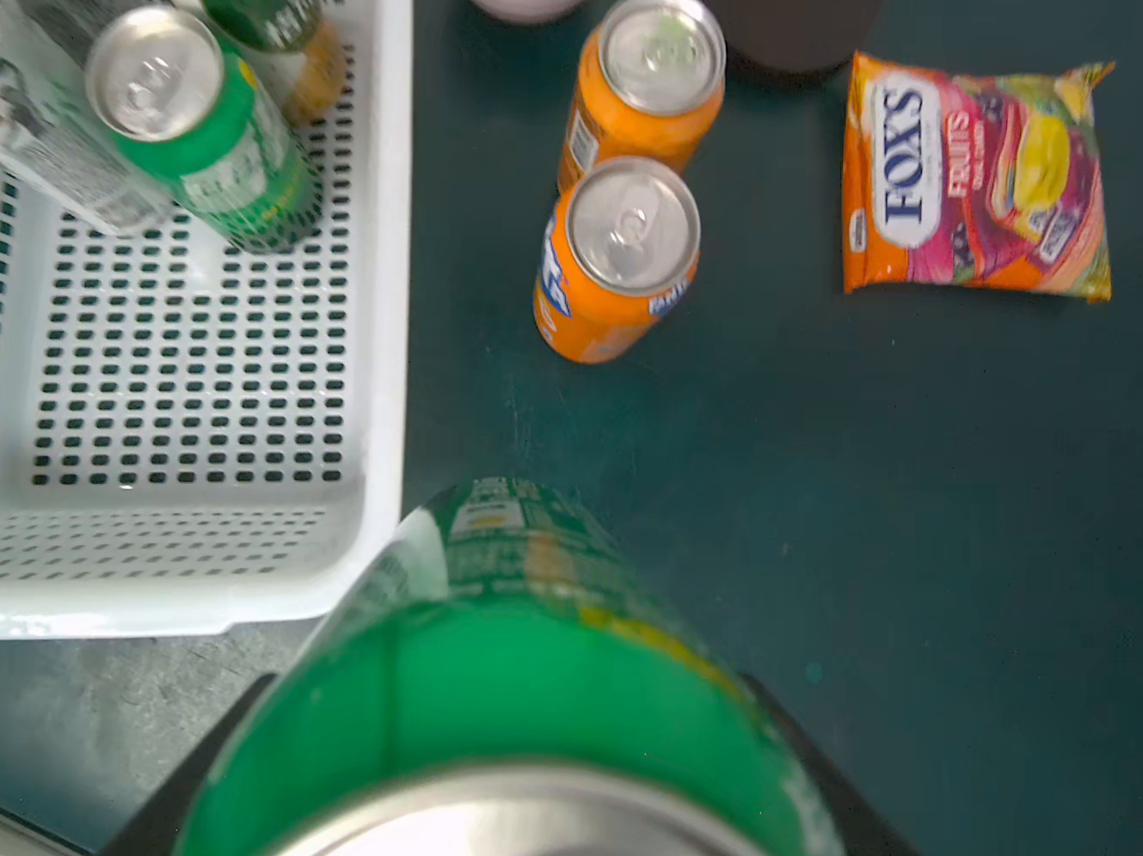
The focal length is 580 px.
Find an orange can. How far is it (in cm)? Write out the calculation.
Position in the image: (655, 51)
Edges: (577, 84), (718, 111)
Apparent size = √((718 - 577)² + (111 - 84)²) = 144 px
True size ≈ 6.4 cm
Distance from the camera = focal length × true size / apparent size = 580 × 6.4 / 144 = 25.8 cm
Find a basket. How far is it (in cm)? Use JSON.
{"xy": [30, 427], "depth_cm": 32.7}
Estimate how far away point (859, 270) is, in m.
0.352
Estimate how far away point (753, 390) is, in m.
0.351
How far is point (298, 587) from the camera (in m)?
0.222
